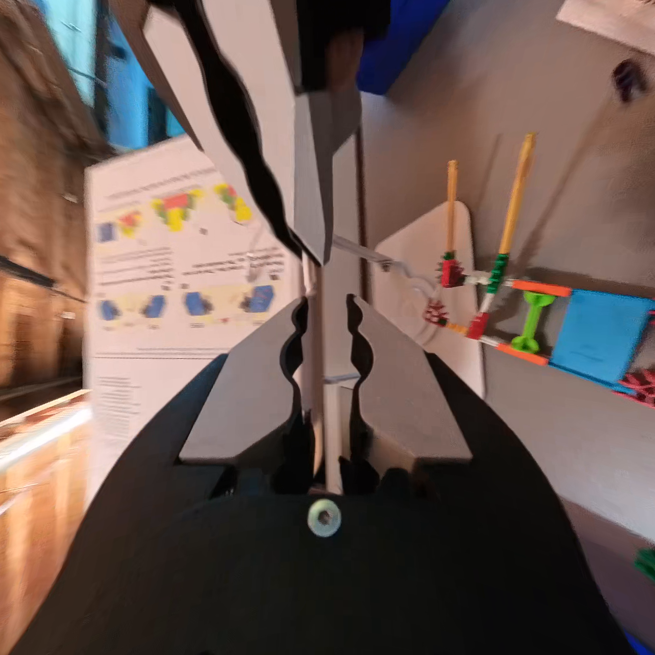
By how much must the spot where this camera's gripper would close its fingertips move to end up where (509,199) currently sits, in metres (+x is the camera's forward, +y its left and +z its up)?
(0.090, -0.160, 0.097)

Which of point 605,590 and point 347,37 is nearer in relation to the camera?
point 347,37

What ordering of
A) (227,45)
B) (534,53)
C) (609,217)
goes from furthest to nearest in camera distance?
(534,53), (609,217), (227,45)

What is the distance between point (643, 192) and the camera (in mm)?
168

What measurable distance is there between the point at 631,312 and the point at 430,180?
237mm

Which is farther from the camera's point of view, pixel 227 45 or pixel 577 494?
pixel 577 494

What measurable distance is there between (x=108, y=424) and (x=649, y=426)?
0.480m

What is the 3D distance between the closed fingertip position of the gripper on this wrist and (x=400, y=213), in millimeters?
279

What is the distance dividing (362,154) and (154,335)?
0.418 metres

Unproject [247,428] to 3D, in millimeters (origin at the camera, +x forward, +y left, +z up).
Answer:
(69, 20, -25)

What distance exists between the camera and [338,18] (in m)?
0.082

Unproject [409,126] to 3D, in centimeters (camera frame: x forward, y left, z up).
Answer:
(35.7, -10.6, 26.2)

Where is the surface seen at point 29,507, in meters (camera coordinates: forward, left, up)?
(3.740, 4.055, -2.454)

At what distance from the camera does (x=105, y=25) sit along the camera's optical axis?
4.589m

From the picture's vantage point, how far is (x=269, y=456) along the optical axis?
69 mm

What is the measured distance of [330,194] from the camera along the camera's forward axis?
110mm

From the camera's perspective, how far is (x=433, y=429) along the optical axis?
0.069 meters

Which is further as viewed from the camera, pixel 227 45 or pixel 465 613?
pixel 227 45

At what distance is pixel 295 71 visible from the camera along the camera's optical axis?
0.256ft

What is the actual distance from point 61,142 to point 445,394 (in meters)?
7.193

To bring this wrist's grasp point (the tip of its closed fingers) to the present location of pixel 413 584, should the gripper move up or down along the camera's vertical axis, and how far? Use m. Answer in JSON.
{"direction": "down", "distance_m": 0.055}

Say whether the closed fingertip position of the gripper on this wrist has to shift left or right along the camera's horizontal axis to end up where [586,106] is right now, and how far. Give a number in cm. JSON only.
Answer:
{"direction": "right", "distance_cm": 18.2}

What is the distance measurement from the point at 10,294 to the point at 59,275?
4.635 ft

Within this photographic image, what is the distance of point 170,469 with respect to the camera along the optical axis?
0.060m

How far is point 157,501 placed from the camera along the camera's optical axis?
0.055m

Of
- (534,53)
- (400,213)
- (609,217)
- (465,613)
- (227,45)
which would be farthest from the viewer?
(400,213)

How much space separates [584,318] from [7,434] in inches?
181.83
